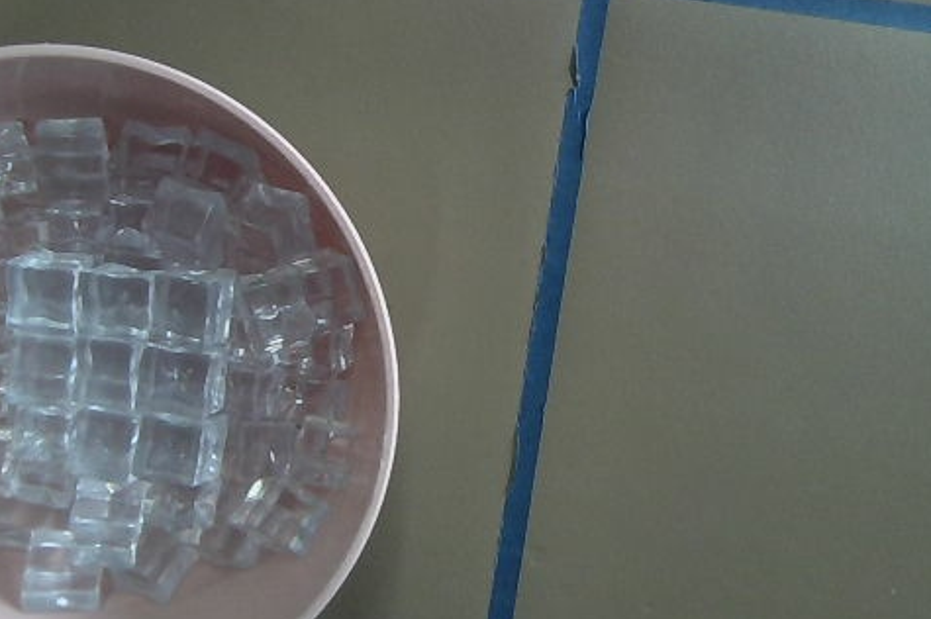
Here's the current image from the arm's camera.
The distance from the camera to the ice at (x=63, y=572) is 313 millimetres.
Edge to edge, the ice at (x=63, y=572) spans 25 millimetres.
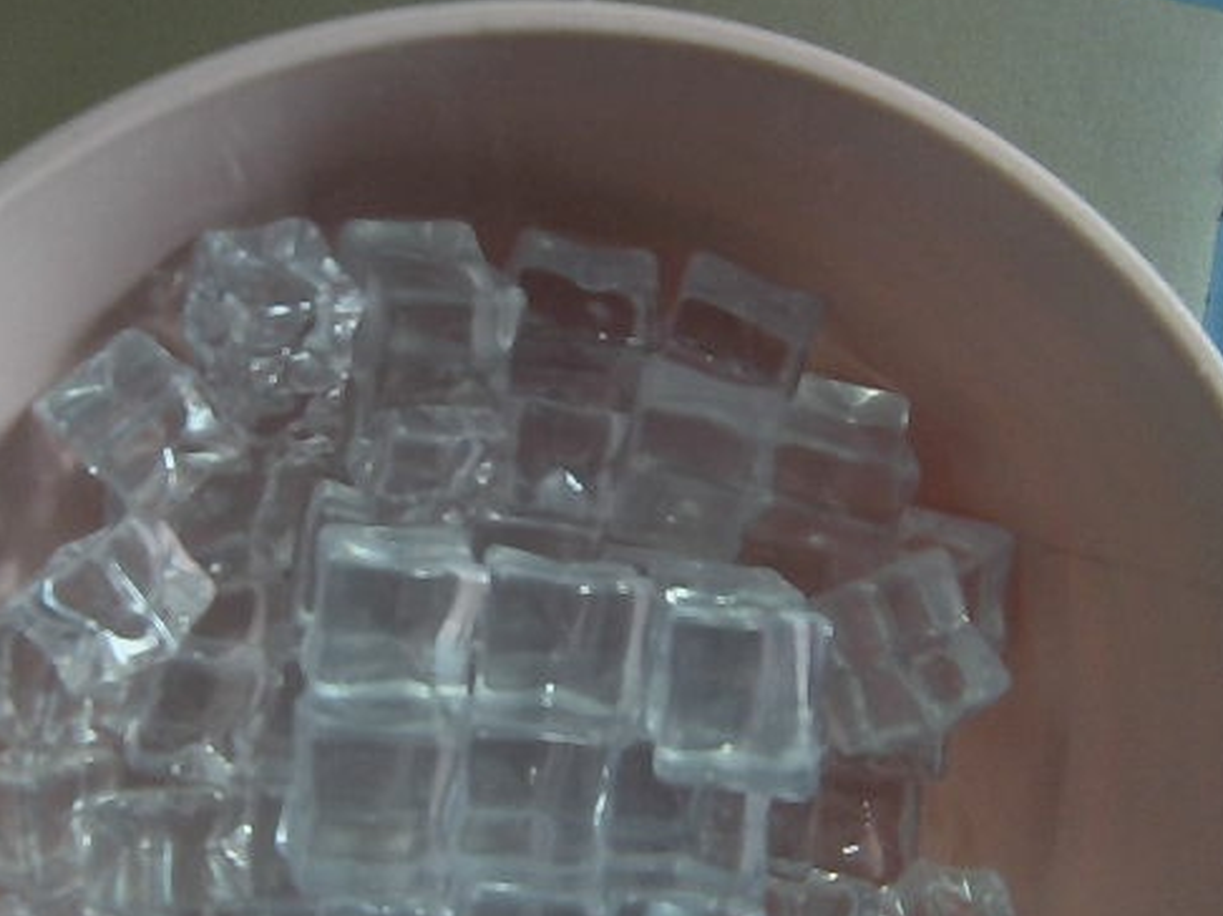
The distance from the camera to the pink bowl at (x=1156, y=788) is 171 millimetres.
